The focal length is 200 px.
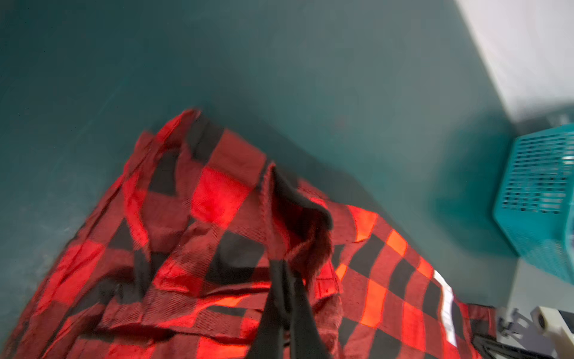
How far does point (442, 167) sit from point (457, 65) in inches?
5.93

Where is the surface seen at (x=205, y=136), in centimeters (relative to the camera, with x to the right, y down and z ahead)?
(-5.6, -2.5, 14.1)

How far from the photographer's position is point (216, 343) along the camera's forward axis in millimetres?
154

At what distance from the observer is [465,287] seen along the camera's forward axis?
0.379 m

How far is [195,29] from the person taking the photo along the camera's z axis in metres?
0.145

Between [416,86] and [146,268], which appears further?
[416,86]

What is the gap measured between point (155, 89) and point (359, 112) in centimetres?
19.2

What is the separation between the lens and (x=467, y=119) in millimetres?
339

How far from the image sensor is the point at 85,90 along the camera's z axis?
0.395 feet

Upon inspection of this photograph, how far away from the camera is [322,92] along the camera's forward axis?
19.9cm

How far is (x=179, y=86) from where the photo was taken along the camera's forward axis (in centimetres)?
14.2

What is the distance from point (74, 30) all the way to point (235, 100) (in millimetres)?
97

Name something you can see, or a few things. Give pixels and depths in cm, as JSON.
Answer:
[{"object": "cloth", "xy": [217, 199], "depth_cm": 14.1}]

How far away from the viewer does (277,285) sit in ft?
0.271

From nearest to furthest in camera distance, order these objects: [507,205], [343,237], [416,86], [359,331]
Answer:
[343,237] < [359,331] < [416,86] < [507,205]

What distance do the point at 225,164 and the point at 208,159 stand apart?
12mm

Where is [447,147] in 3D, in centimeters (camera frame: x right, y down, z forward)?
(25.5, -3.9, 31.3)

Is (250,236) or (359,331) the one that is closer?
(250,236)
